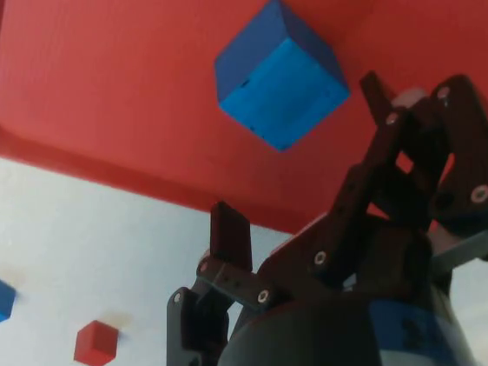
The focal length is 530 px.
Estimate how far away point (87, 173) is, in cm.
34.5
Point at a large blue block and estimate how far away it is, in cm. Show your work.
Position in the image: (280, 83)
Edge pixels: (235, 39), (321, 120)
Size in pixels = sqrt((321 - 235)^2 + (120 - 39)^2) = 118 px
True size: about 6.4 cm
Depth = focal length * true size / size in pixels = 530 * 6.4 / 118 = 28.7 cm
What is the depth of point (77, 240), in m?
0.410
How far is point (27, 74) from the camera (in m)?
0.303
